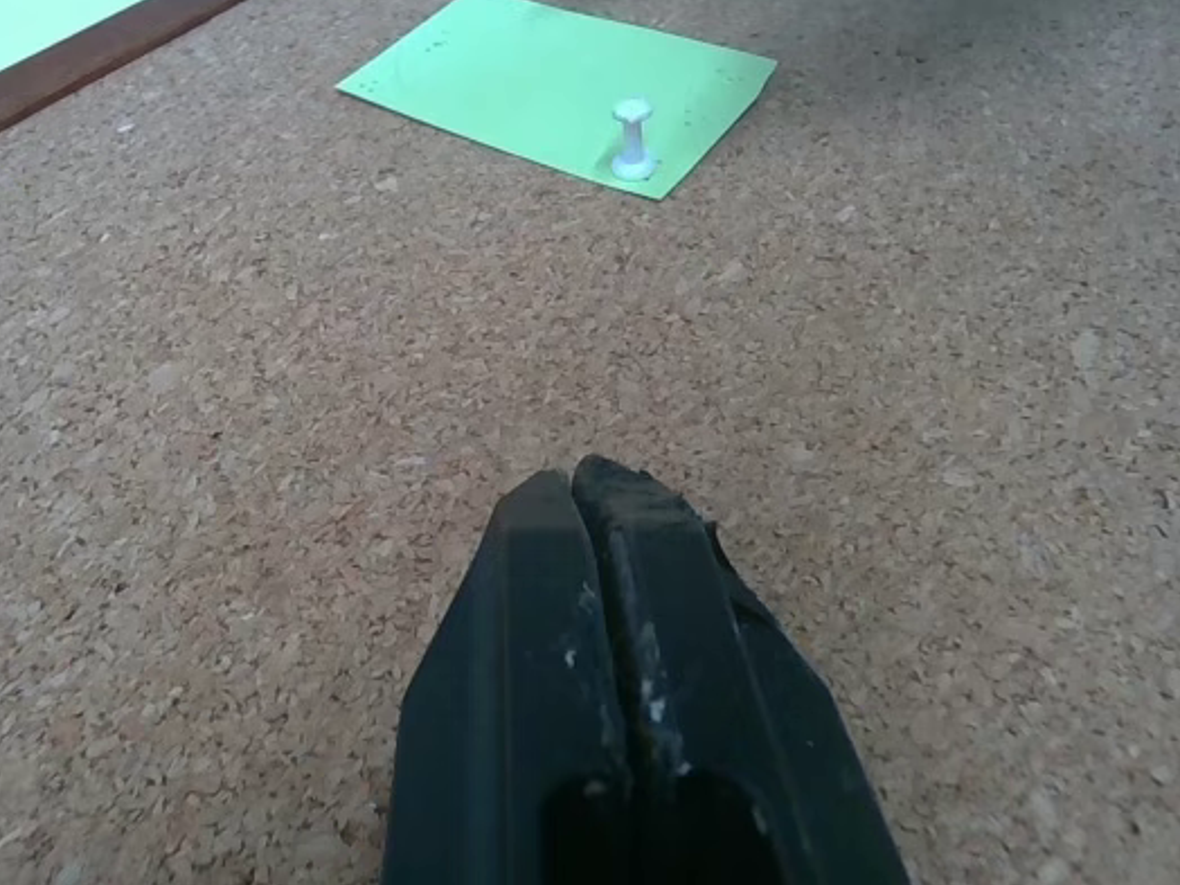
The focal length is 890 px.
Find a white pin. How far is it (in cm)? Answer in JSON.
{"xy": [631, 163], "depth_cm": 15.5}
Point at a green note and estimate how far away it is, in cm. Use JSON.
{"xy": [521, 77], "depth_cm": 17.7}
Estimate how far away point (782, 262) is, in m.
0.14
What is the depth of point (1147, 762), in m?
0.09
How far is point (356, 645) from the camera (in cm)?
9.7
